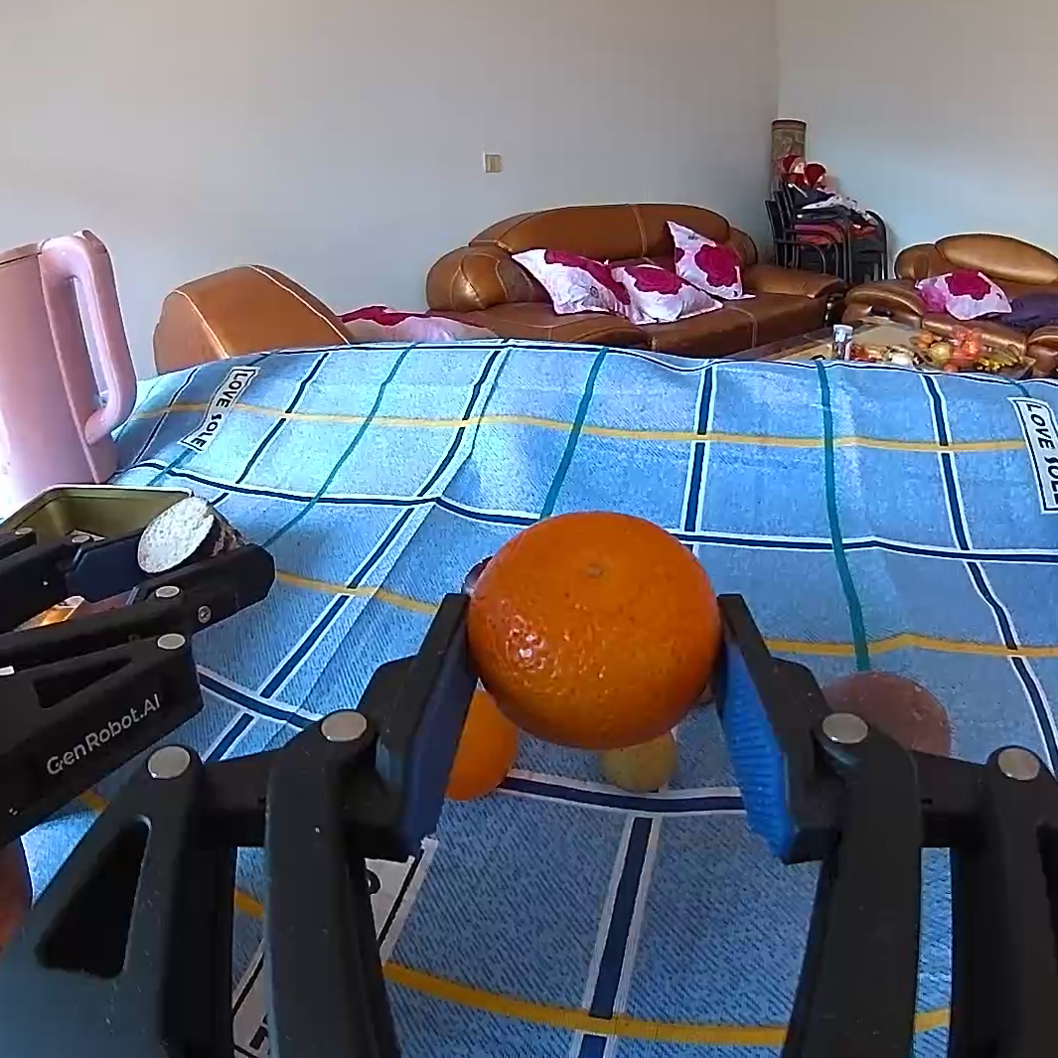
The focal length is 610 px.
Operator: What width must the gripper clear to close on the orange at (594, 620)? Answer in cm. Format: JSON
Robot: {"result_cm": 5}
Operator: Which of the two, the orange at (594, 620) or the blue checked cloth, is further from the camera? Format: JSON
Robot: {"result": "blue checked cloth"}
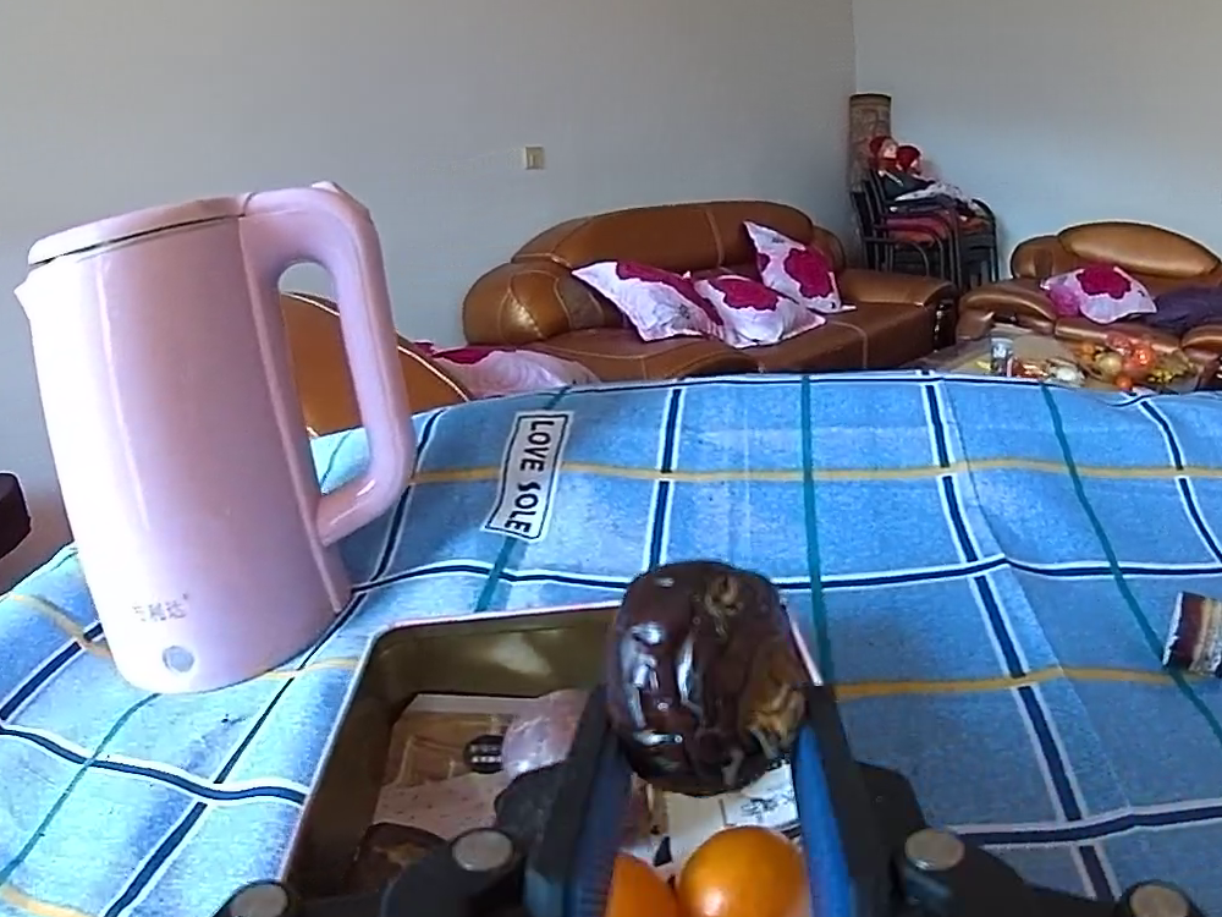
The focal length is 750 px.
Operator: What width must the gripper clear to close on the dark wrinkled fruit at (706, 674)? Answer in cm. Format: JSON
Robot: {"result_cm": 3}
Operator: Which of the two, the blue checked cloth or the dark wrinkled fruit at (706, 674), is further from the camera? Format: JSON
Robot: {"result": "blue checked cloth"}
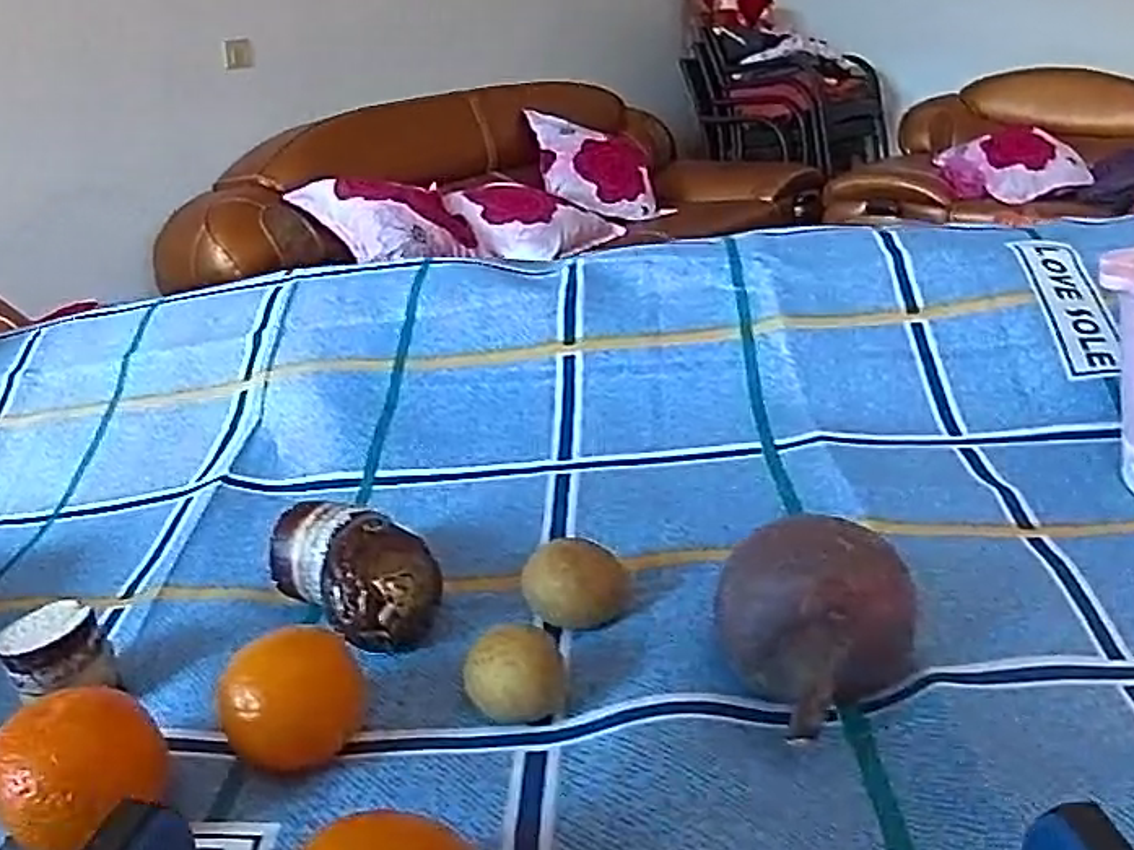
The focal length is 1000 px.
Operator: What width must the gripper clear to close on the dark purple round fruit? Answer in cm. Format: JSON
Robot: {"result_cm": 5}
